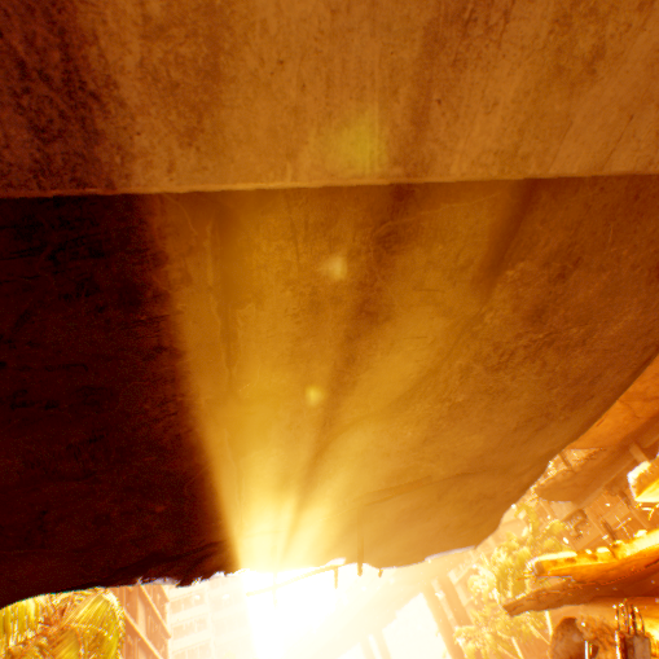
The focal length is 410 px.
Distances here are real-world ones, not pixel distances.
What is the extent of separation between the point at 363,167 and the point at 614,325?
186cm

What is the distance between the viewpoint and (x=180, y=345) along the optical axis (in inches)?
49.1

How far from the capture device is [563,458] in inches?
640

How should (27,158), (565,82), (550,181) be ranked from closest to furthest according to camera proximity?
1. (27,158)
2. (565,82)
3. (550,181)

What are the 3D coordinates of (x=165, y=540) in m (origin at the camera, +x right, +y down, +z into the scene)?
(-0.84, 1.08, 2.08)

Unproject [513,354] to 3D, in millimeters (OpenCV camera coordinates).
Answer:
(832, 115, 1889)

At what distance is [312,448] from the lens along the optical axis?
188cm

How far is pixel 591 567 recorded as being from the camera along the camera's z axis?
35.8 feet

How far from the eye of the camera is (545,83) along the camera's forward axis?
0.72 metres

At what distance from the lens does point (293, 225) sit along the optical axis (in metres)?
1.10

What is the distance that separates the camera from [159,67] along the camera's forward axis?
1.73 feet

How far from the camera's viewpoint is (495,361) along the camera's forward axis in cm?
186

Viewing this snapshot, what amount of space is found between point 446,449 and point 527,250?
4.35 ft

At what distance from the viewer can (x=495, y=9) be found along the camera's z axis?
62cm

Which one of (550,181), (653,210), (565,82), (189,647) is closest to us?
(565,82)

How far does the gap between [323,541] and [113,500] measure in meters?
1.46

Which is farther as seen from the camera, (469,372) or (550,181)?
(469,372)

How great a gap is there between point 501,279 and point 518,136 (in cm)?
76

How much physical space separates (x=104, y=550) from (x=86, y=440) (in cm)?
91

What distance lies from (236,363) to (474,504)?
273 centimetres

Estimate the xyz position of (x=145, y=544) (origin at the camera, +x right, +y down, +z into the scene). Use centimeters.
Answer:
(-94, 110, 206)

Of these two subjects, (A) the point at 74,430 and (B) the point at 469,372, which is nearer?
(A) the point at 74,430

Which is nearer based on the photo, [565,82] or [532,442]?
[565,82]
